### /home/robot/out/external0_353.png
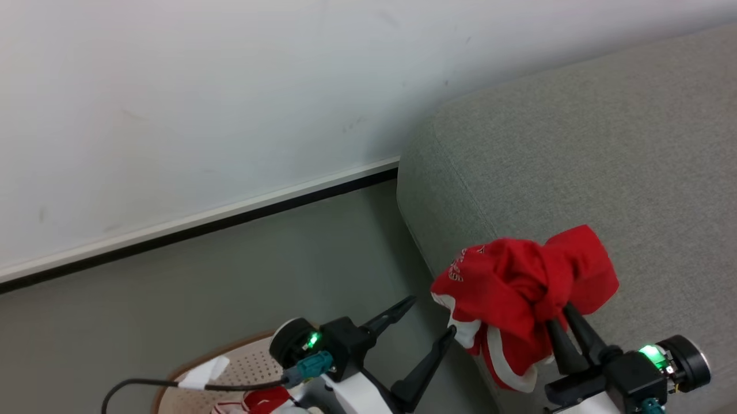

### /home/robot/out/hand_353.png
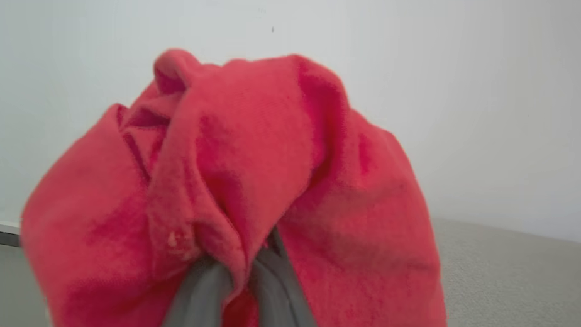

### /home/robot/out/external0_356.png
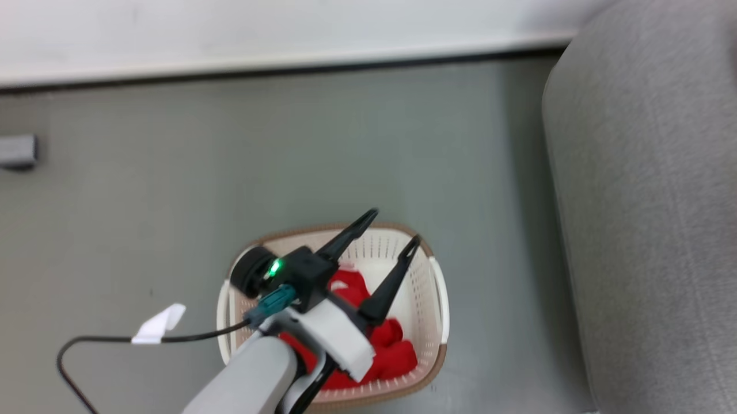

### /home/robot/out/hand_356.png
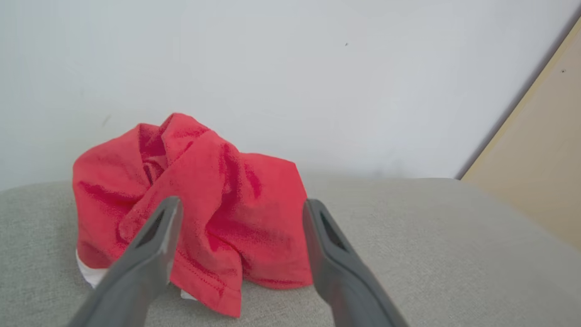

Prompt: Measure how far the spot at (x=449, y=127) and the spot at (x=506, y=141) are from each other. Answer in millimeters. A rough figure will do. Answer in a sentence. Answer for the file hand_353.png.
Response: I'd say 141 mm.

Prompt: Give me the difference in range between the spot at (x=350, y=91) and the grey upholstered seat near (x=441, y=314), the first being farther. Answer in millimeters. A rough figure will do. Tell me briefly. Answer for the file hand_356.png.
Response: Close to 331 mm.

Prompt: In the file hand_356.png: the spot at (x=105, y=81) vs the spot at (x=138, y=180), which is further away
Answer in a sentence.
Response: My answer is the spot at (x=105, y=81).

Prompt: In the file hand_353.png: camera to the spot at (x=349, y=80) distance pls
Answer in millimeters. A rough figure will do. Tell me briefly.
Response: 619 mm from the camera.

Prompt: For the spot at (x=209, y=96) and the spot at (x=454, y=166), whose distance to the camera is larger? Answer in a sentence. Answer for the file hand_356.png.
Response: The farther one is the spot at (x=454, y=166).

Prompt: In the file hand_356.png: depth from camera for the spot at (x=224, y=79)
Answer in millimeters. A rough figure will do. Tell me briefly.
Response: 455 mm.

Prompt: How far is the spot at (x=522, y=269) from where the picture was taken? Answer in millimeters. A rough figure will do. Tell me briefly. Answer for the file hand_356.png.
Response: 422 mm or so.

